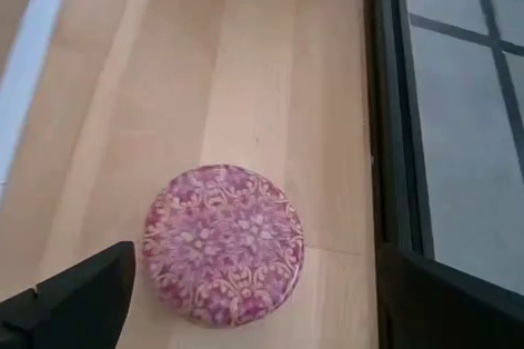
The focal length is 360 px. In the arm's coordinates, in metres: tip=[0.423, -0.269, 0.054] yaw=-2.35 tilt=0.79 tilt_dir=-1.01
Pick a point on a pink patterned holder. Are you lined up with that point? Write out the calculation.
Pink patterned holder: at (223, 245)
Going straight down, the gripper lands at: (238, 277)
Error right in the image: about -0.006 m
Error up in the image: about 0.011 m
Image right, in the arm's axes = (cos(yaw), sin(yaw)) = (cos(-2.35), sin(-2.35)) = (-0.703, -0.711)
Image up, in the arm's axes = (-sin(yaw), cos(yaw)) = (0.711, -0.703)
Move = error right * image right + error up * image up = -0.006 * (-0.703, -0.711) + 0.011 * (0.711, -0.703) = (0.012, -0.003) m
Target = tip + move = (0.423, -0.269) + (0.012, -0.003) = (0.435, -0.272) m
Distance to move = sqrt(0.012^2 + (-0.003)^2) = 0.012 m
Lined up (within 0.02 m)? 0.012 < 0.02, so yes
